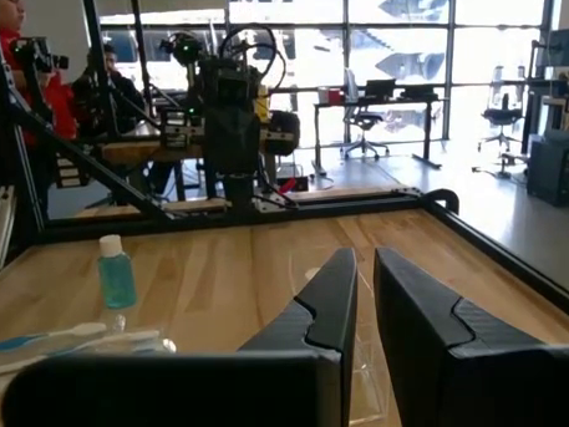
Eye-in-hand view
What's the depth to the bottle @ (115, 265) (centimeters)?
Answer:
approximately 48.5 cm
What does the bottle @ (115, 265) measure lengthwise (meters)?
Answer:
approximately 0.092 m
